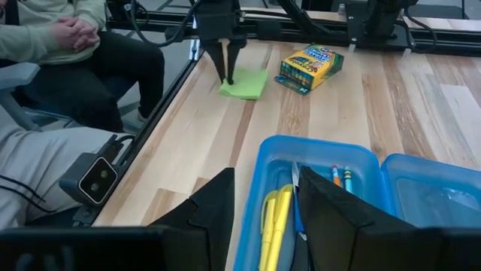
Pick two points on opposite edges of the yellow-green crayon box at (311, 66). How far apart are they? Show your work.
True size ≈ 7.3 cm
Edge pixels: (300, 50), (322, 81)
Apparent size = sqrt((322 - 300)^2 + (81 - 50)^2) = 38 px
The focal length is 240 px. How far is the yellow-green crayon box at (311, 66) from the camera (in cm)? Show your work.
Distance from the camera = focal length * true size / apparent size = 240 * 7.3 / 38 = 46.1 cm
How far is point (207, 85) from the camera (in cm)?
44.9
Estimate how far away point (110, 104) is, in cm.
94.1
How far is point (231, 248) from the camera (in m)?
0.255
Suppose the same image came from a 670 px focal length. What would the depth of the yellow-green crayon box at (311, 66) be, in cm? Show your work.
Distance from the camera = focal length * true size / apparent size = 670 * 7.3 / 38 = 128.7 cm
